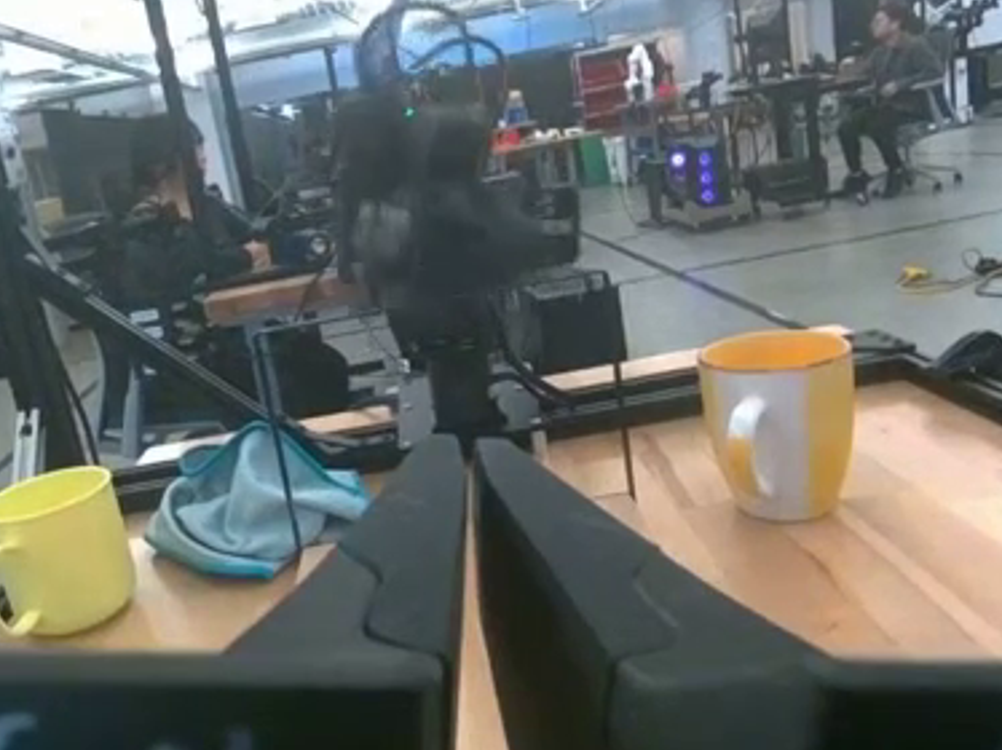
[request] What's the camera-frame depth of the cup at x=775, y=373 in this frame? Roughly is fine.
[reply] Around 0.51 metres.
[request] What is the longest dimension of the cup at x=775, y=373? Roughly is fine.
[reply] Probably 0.12 metres.
